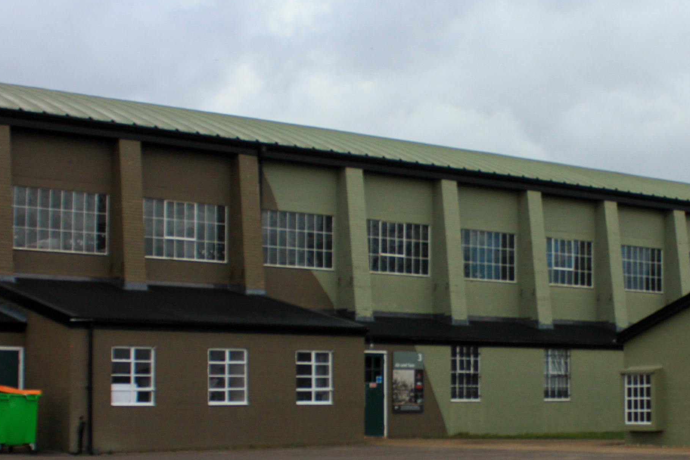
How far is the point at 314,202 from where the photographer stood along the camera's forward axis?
38.0m

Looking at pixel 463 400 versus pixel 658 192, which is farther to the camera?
pixel 658 192

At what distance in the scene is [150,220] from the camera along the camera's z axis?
35.0 meters

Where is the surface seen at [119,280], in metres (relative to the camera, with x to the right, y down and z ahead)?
(-6.18, 1.44, 33.54)

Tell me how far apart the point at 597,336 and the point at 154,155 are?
55.1 ft

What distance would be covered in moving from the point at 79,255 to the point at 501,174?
50.9 feet

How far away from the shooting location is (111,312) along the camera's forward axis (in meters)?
28.6

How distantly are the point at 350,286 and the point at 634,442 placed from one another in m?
11.3

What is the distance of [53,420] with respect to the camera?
28083mm

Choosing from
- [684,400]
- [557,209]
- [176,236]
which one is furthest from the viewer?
[557,209]

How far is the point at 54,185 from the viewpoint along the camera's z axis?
33.4m

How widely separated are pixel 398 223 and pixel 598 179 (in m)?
12.2

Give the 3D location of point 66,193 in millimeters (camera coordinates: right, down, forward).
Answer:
(-7550, -935, 33624)

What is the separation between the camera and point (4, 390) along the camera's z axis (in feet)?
87.4

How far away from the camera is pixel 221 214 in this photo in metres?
36.2

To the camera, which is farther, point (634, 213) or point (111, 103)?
point (634, 213)

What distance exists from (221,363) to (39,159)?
27.3 feet

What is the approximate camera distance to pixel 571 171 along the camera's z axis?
48.3 metres

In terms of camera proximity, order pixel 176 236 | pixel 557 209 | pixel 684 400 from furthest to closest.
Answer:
1. pixel 557 209
2. pixel 176 236
3. pixel 684 400

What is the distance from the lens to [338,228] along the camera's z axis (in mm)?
38292

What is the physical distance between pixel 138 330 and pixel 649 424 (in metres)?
13.1

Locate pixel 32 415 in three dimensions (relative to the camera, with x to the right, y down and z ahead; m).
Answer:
(-6.87, 4.16, 26.85)
